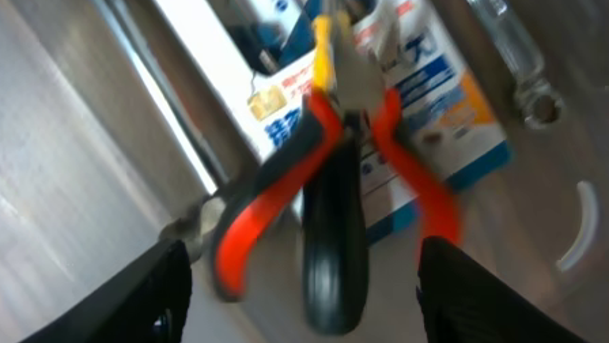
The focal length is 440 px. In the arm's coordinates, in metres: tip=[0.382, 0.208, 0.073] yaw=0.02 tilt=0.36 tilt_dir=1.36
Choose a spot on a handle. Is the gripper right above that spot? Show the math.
Handle: pixel (295, 161)
Where the gripper would land: (279, 182)
Gap right in the image ≈ 0.001 m
Gap up in the image ≈ 0.019 m
Image right, in the arm's axes = (cos(yaw), sin(yaw)) = (cos(0.02), sin(0.02)) = (1.000, 0.020)
Image up, in the arm's axes = (-sin(yaw), cos(yaw)) = (-0.020, 1.000)
Move = gap right * image right + gap up * image up = 0.001 * (1.000, 0.020) + 0.019 * (-0.020, 1.000) = (0.001, 0.019) m
Target = tip + move = (0.382, 0.208) + (0.001, 0.019) = (0.383, 0.227) m
Distance to move = sqrt(0.001^2 + 0.019^2) = 0.019 m
Lined up (within 0.02 m)? 0.019 < 0.02, so yes
